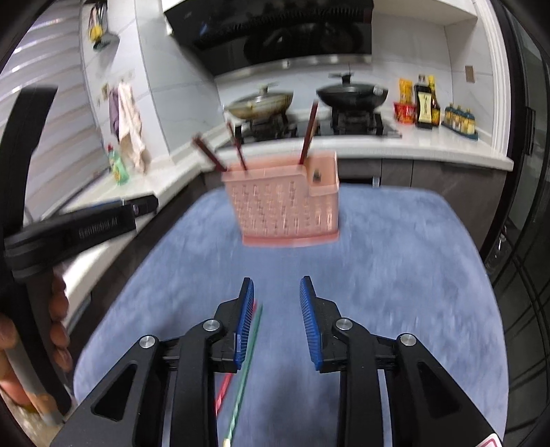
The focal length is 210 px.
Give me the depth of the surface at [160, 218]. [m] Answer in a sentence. The scene depth at the surface at [160, 218] is 0.615 meters.
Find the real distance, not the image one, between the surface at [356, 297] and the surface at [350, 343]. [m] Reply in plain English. Straight-line distance, the surface at [356, 297] to the surface at [350, 343]: 0.237 meters.
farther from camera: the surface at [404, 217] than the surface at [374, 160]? No
